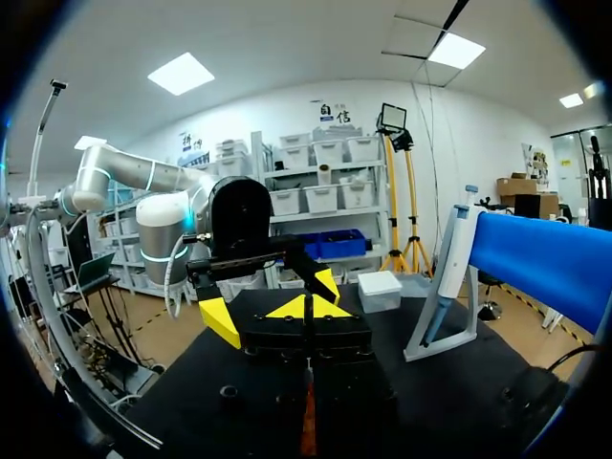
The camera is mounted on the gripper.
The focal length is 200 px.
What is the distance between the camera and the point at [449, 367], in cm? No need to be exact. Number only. 22
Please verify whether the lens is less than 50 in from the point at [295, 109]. Nope
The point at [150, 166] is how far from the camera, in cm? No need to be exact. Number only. 46
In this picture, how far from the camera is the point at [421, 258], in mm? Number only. 2234
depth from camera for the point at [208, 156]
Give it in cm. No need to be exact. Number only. 236
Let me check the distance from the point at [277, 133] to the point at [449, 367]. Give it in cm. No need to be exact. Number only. 255
